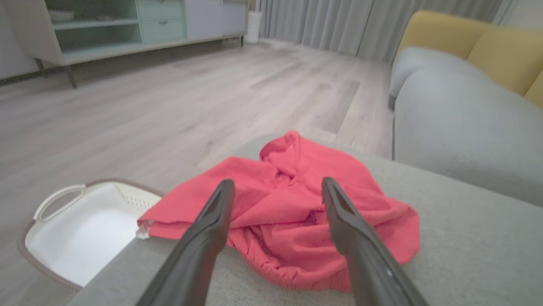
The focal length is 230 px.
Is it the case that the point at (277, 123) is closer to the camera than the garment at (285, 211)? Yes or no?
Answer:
no
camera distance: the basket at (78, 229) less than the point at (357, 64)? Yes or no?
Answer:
yes
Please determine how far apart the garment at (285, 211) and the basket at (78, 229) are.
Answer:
55.3cm
